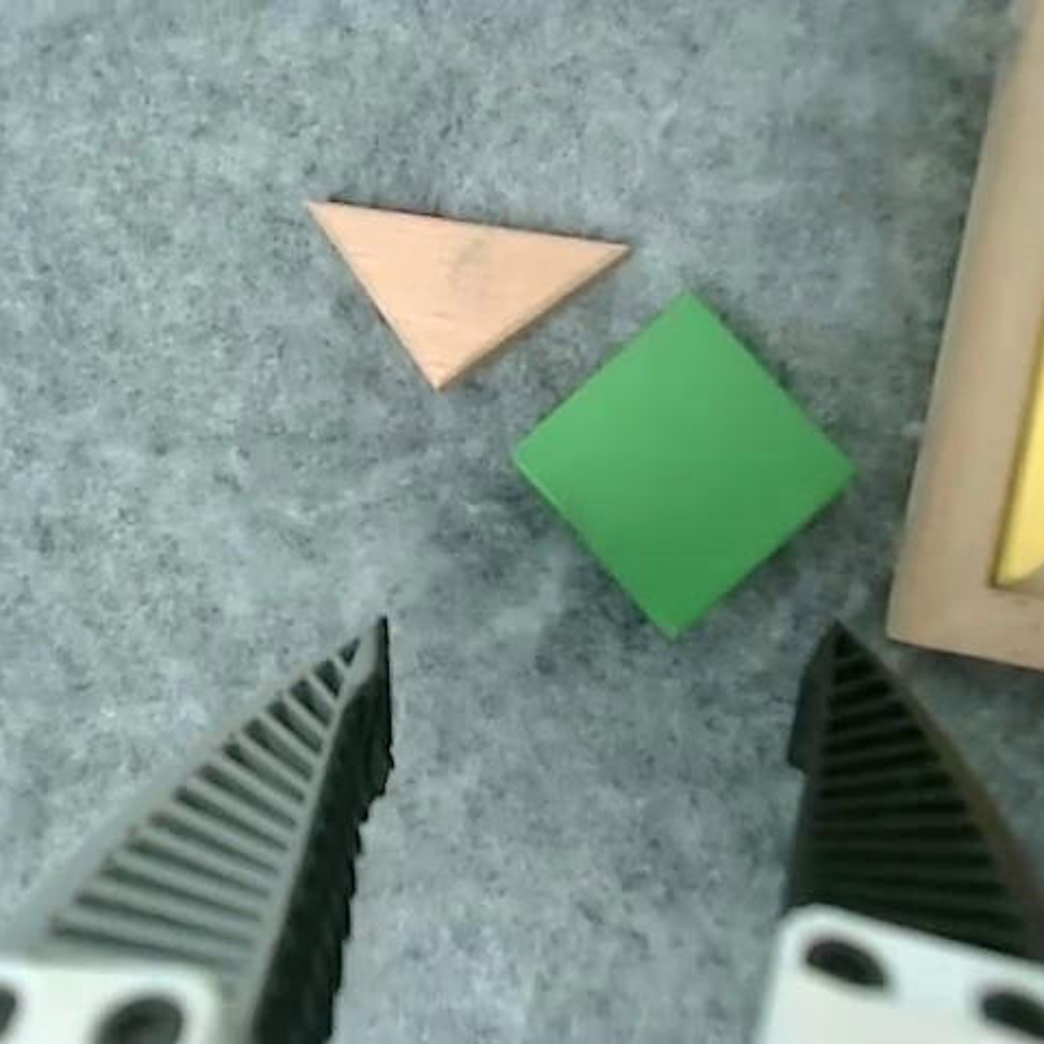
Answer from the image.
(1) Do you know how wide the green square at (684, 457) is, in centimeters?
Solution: I'd estimate 3.5 centimeters.
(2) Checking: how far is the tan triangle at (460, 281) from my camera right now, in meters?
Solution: 0.148 meters, roughly.
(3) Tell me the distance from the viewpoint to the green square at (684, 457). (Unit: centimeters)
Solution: Roughly 14.1 centimeters.
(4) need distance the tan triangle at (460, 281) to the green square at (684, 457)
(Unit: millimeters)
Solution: roughly 43 millimeters
